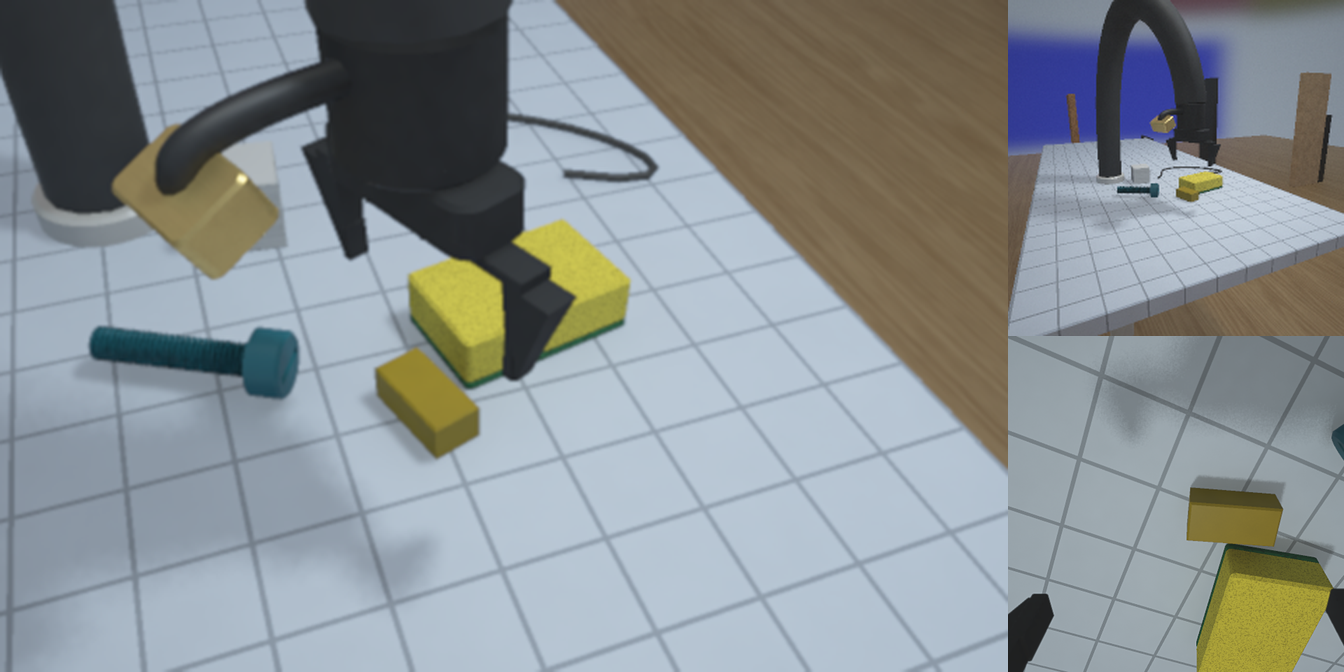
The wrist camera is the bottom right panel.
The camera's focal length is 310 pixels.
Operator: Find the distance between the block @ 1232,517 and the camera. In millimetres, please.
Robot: 190 millimetres
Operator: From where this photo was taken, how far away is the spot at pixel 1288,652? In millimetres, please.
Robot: 226 millimetres
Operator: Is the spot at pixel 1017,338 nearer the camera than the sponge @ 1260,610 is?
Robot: Yes
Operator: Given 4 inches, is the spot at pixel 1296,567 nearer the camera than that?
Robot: No
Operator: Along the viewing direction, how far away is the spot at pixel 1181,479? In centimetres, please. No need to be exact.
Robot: 21 centimetres
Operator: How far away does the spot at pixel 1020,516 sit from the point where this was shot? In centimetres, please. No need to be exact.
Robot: 23 centimetres
